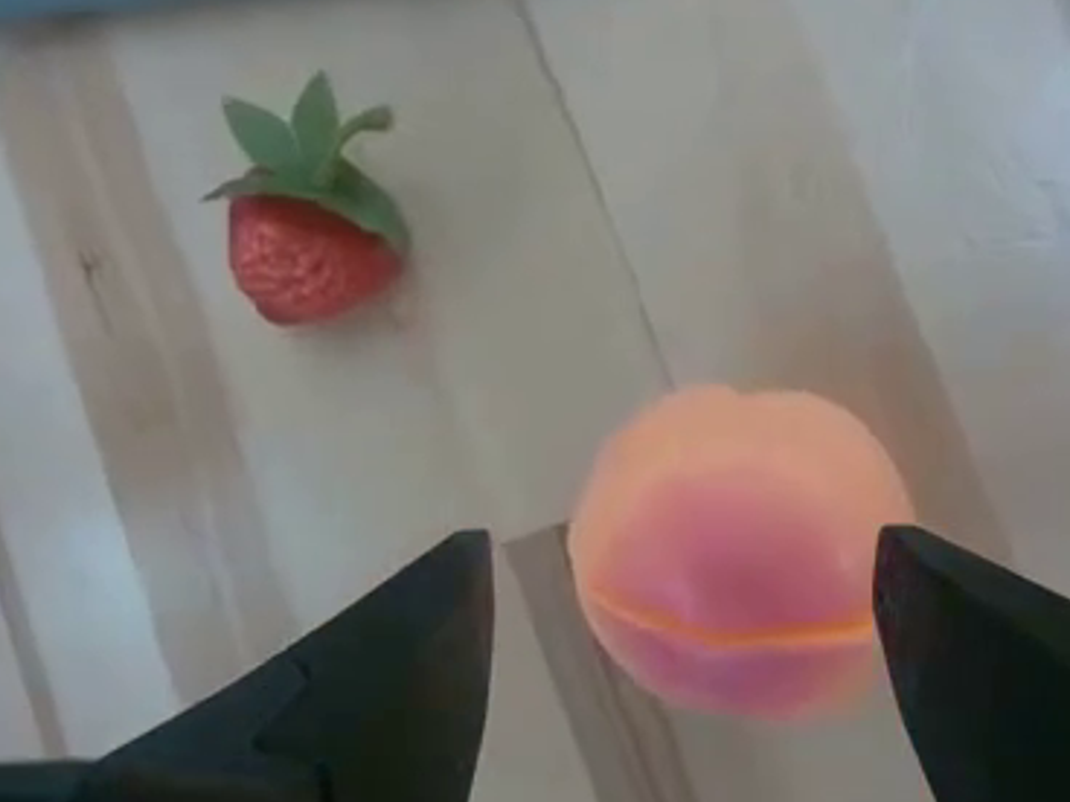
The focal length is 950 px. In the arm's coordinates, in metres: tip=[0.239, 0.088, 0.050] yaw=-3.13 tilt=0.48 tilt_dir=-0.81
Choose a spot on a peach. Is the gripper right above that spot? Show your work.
Peach: at (745, 495)
Spot straight below the gripper: (728, 534)
Error right in the image ≈ 0.002 m
Error up in the image ≈ 0.005 m
Image right, in the arm's axes = (cos(yaw), sin(yaw)) = (cos(-3.13), sin(-3.13)) = (-1.000, -0.012)
Image up, in the arm's axes = (-sin(yaw), cos(yaw)) = (0.012, -1.000)
Move = error right × image right + error up × image up = 0.002 × (-1.000, -0.012) + 0.005 × (0.012, -1.000) = (-0.002, -0.005) m
Target = tip + move = (0.239, 0.088) + (-0.002, -0.005) = (0.237, 0.083) m
Length of the move = √((-0.002)² + (-0.005)²) = 0.005 m
Lined up (within 0.02 m)? 0.005 < 0.02, so yes
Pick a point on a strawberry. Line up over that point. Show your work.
Strawberry: at (318, 231)
Spot straight below the gripper: (728, 534)
Error right in the image ≈ -0.075 m
Error up in the image ≈ 0.047 m
Image right, in the arm's axes = (cos(yaw), sin(yaw)) = (cos(-3.13), sin(-3.13)) = (-1.000, -0.012)
Image up, in the arm's axes = (-sin(yaw), cos(yaw)) = (0.012, -1.000)
Move = error right × image right + error up × image up = -0.075 × (-1.000, -0.012) + 0.047 × (0.012, -1.000) = (0.076, -0.046) m
Target = tip + move = (0.239, 0.088) + (0.076, -0.046) = (0.315, 0.042) m
Length of the move = √(0.076² + (-0.046)²) = 0.089 m
Lined up already (within 0.02 m)? 0.089 ≥ 0.02, so no
